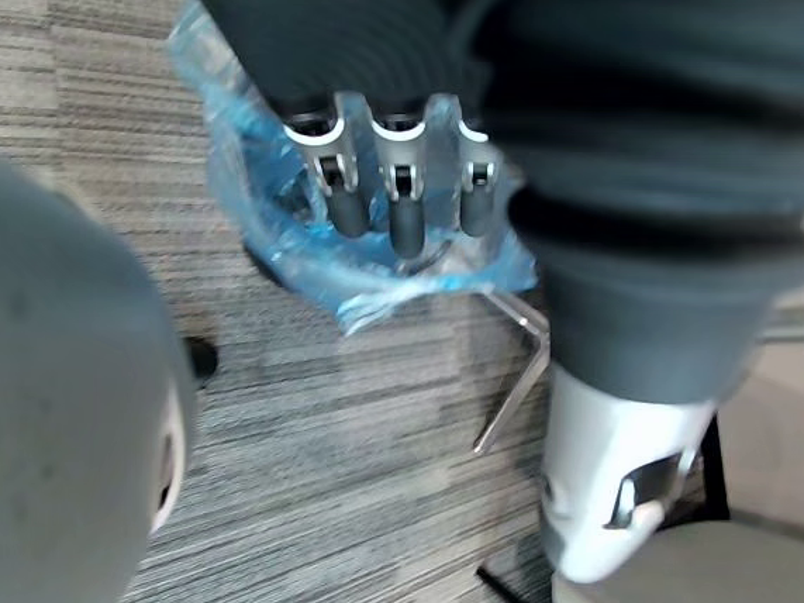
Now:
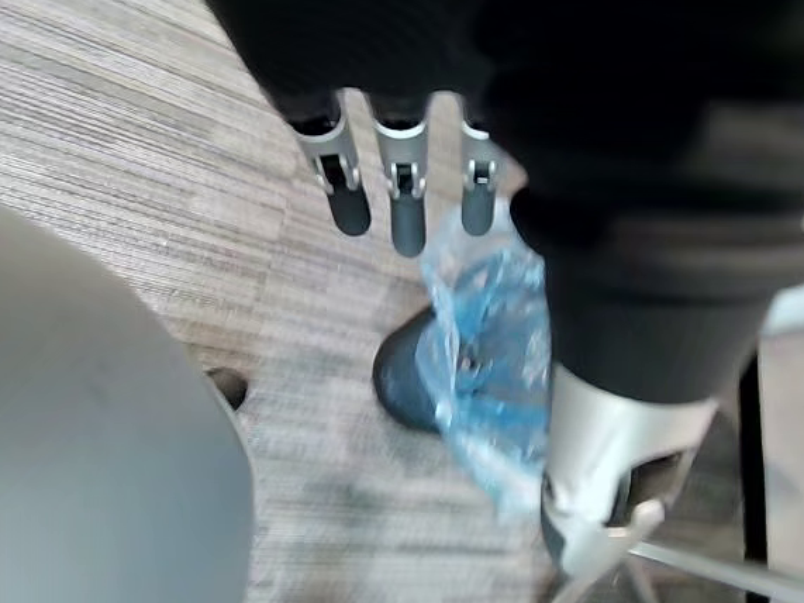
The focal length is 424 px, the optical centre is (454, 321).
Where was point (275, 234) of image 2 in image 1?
[52, 102]
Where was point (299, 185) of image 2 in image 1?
[59, 28]
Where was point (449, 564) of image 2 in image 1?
[392, 403]
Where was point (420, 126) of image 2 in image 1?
on the gripper
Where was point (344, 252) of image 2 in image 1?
[153, 104]
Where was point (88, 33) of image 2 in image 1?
out of view
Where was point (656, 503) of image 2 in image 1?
on the gripper
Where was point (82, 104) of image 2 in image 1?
out of view
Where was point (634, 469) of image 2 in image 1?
on the gripper
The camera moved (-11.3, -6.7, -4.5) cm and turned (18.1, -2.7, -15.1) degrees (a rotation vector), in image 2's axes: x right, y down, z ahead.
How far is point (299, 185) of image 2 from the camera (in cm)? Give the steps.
Match in image 1: (59, 28)
Lens distortion: too large to triangulate
Depth by eye ≈ 63.0 cm
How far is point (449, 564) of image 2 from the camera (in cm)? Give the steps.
Match in image 1: (392, 403)
Lens distortion: small
Corrected for the turn = (392, 403) rotated by (-18.1, 2.7, 15.1) degrees = (366, 534)
Parallax in x = 366 - 449 = -83 px
Pixels from centre = 366 - 454 = -88 px
Depth = (focal length · move right - pixels from centre · move ahead) / parallax = (424 · (-11.3) - (-88) · (-4.5)) / (-83) = (-4791.2 - 396) / (-83) = -5187.2 / (-83) = 62.5 cm
